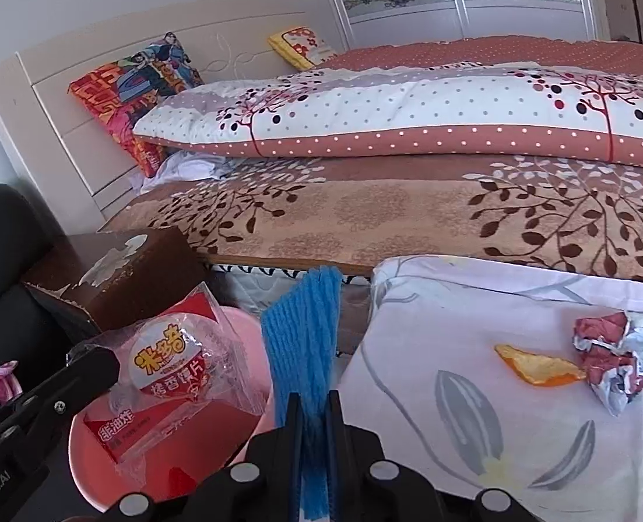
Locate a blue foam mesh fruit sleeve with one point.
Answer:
(306, 338)

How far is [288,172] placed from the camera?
649 mm

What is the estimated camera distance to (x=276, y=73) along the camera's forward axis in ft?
4.869

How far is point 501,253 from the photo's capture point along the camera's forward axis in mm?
337

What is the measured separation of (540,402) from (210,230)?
20.42 inches

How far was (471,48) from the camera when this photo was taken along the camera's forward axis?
45.31 inches

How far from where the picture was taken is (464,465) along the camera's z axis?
0.620 feet

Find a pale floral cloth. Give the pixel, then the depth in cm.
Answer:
(579, 499), 14.0 cm

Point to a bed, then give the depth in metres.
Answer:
[376, 221], 0.438 metres

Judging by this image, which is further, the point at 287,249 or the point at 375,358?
the point at 287,249

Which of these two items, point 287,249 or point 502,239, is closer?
point 502,239

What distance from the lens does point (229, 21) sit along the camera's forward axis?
1.244m

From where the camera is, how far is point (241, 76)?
1.309 m

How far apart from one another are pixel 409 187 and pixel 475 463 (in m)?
0.363

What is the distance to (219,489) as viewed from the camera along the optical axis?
0.062m

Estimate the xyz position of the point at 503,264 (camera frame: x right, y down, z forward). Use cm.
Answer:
(17.4, -0.1, 31.3)

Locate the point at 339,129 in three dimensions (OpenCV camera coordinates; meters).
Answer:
(0.031, -0.223, 0.580)

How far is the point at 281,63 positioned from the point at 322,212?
1.358 m

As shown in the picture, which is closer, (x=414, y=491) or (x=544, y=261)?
(x=414, y=491)

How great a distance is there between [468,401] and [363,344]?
10.2cm
